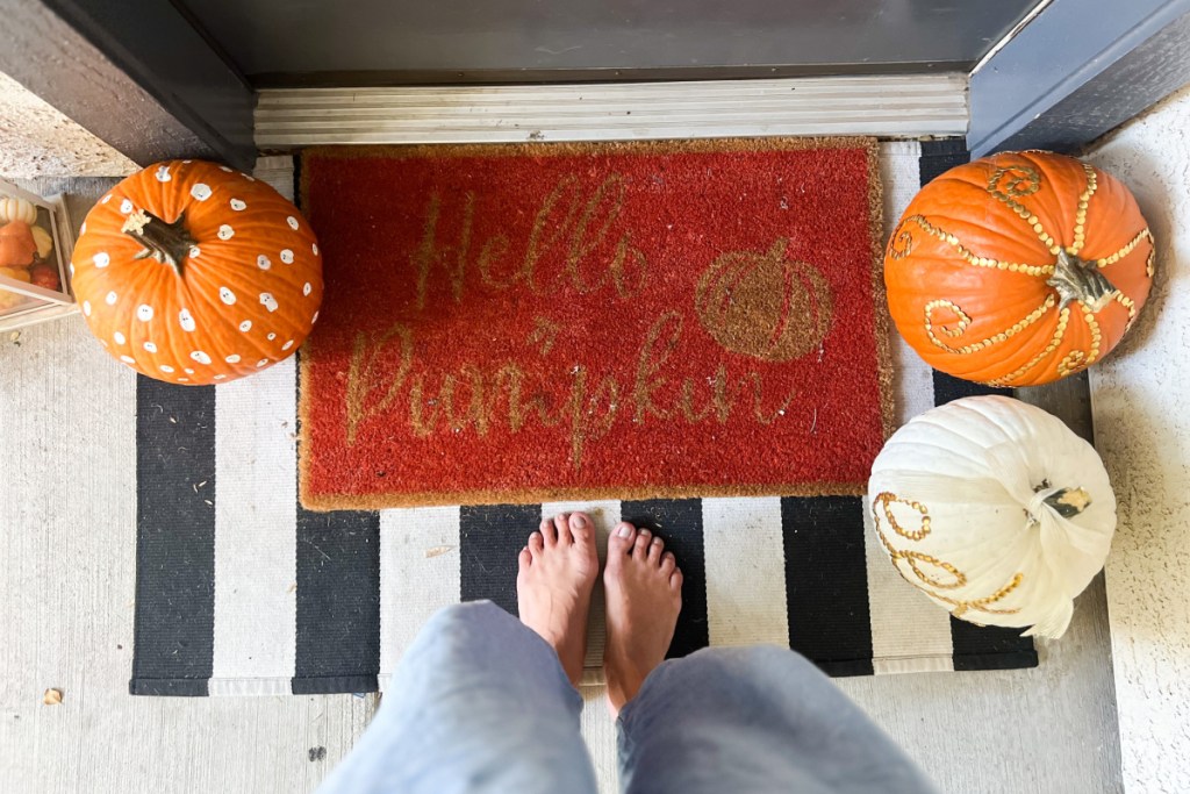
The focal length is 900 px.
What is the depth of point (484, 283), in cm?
114.3
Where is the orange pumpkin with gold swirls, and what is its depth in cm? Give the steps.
Pixel: (1018, 267)
Edge pixels: (889, 299), (1151, 237)
Span in the image = √((1151 - 889)² + (299 - 237)²) = 269 px
Real span ≈ 28.9 cm
Distance from the camera = focal length × real span / span in the image = 900 × 28.9 / 269 = 96.7 cm
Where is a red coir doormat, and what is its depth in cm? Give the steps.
Pixel: (592, 320)
Edge pixels: (310, 340), (882, 306)
Span in the image = √((882 - 310)² + (340 - 306)²) = 573 px
Real span ≈ 72.8 cm
Distance from the camera = focal length × real span / span in the image = 900 × 72.8 / 573 = 114.3 cm
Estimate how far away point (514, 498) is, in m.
1.133
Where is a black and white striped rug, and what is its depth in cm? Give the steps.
Pixel: (415, 563)
Edge pixels: (137, 556), (1030, 642)
Span in the image = √((1030 - 137)² + (642 - 556)²) = 897 px
Real span ≈ 113.3 cm
Distance from the camera = focal length × real span / span in the image = 900 × 113.3 / 897 = 113.7 cm
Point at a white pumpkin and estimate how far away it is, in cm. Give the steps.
Pixel: (994, 510)
Edge pixels: (889, 440), (1091, 578)
Span in the image = √((1091 - 889)² + (578 - 440)²) = 245 px
Real span ≈ 26.2 cm
Distance from the camera = focal length × real span / span in the image = 900 × 26.2 / 245 = 96.2 cm
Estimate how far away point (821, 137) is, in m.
1.148
